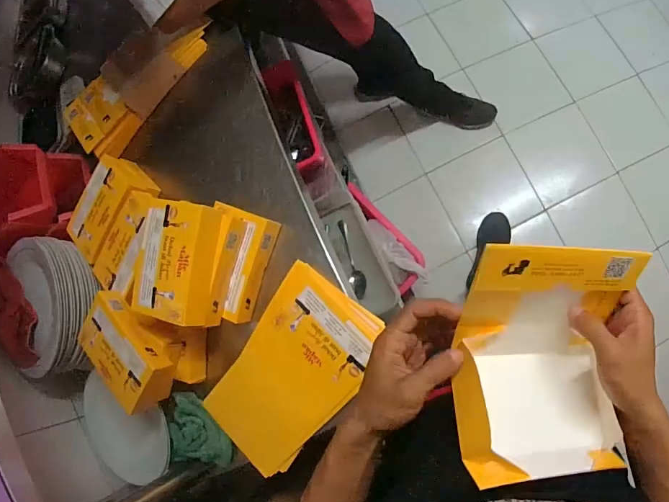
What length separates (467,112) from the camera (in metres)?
1.422

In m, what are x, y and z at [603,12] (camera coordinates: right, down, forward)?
(0.973, -0.974, 1.317)

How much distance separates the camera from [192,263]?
0.554m

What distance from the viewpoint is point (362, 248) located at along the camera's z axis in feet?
3.383

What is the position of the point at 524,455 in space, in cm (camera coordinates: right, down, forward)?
(15.7, 18.1, 33.1)

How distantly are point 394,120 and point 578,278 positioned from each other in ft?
4.257

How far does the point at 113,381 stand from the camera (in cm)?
58.5

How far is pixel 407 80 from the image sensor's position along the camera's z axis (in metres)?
1.478

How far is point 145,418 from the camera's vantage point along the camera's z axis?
69.8 centimetres

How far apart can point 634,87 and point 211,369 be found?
159.6cm

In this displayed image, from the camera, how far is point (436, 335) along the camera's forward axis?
422 mm

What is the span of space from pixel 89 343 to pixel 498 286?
601mm

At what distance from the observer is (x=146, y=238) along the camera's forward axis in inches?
22.67

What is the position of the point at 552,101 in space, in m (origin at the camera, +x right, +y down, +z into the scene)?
(0.728, -0.538, 1.342)

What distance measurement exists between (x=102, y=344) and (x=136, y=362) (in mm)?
80

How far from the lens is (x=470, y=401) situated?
34.9cm
